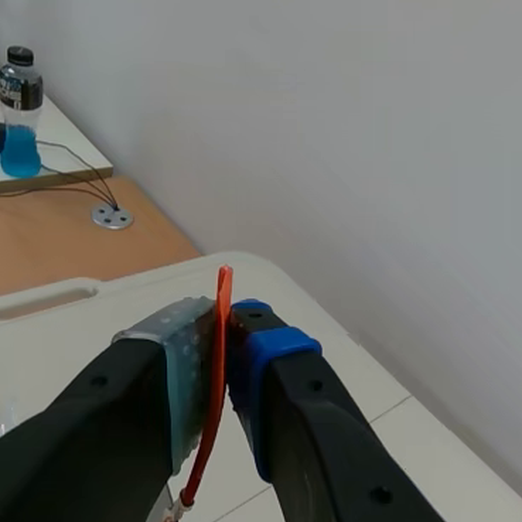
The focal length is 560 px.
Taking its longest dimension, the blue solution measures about 4 inches.
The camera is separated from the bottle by 35 inches.
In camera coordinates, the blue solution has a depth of 39 inches.
